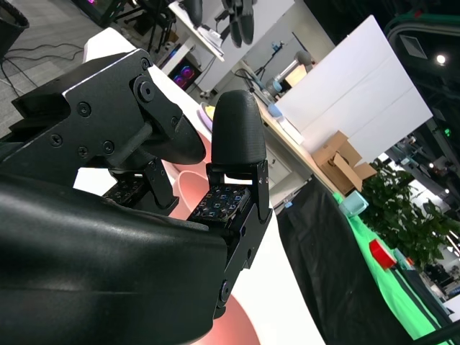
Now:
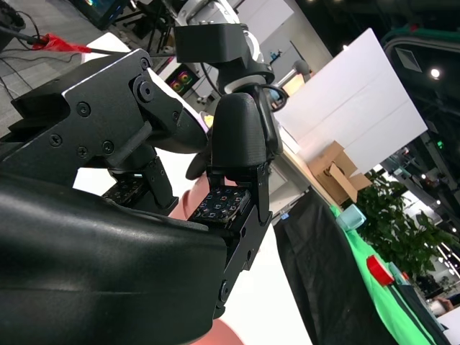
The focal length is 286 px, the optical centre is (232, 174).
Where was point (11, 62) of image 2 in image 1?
[17, 62]
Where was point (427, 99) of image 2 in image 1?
[433, 86]
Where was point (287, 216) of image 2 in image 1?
[291, 204]
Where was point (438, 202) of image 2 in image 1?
[447, 190]
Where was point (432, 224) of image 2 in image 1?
[439, 212]
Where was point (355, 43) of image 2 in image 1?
[356, 31]
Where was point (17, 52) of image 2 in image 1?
[22, 51]
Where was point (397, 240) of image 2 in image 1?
[404, 229]
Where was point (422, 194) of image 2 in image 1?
[430, 183]
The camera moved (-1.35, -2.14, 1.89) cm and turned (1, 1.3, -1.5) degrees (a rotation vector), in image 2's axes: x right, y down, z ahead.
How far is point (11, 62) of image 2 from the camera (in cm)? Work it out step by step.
Match in image 1: (17, 62)
Lens distortion: small
With the camera's turn undone = (17, 62) rotated by (-1, -1.3, 1.5) degrees = (11, 60)
Disparity in y = 60 − 62 = -2 px, too small to triangulate
Depth ≈ 134.9 cm
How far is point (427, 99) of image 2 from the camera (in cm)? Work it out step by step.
Match in image 1: (433, 86)
Lens distortion: small
With the camera's turn undone = (433, 86) rotated by (-1, -1.3, 1.5) degrees = (425, 98)
Disparity in x = 425 − 427 = -2 px, too small to triangulate
Depth ≈ 391.3 cm
